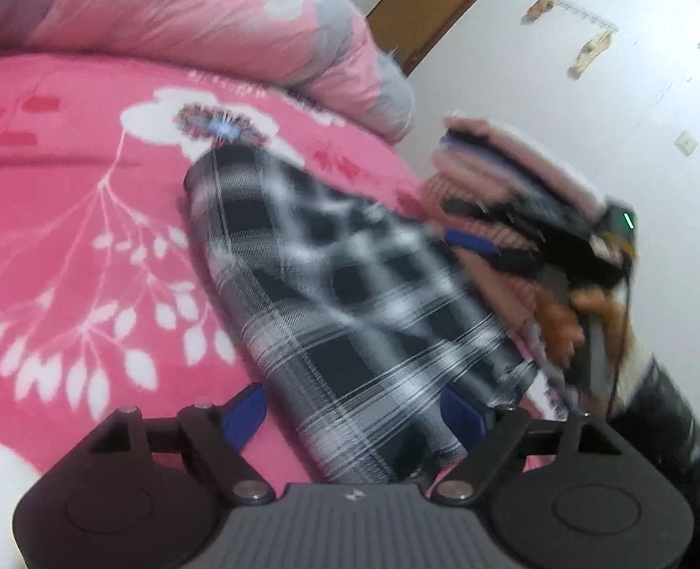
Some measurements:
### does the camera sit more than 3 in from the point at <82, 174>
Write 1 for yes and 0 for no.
1

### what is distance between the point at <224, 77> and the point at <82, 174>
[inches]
around 17.3 in

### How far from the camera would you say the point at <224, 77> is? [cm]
around 52.0 cm

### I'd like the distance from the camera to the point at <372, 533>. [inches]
around 1.9 in

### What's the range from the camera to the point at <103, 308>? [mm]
around 143 mm

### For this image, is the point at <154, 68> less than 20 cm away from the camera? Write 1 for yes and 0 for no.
0

